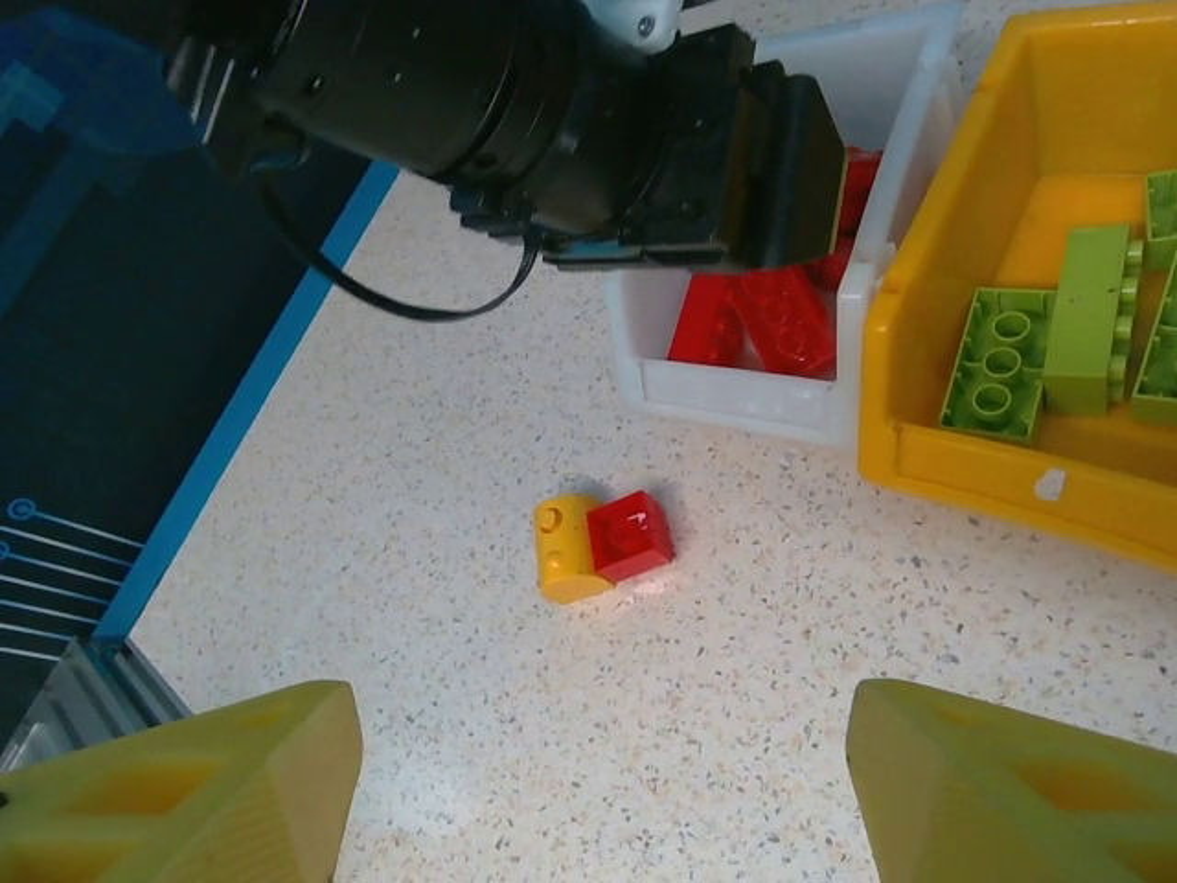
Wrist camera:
Prompt: If you stood behind the camera looking the way it points, which hand would be on the side of the green brick near (1089, 341): left or right?
Response: right

Prompt: Moving rightward in the image from the green brick near (1089, 341), is the gripper heading away from or toward the rounded yellow brick near (571, 578)?
Response: away from

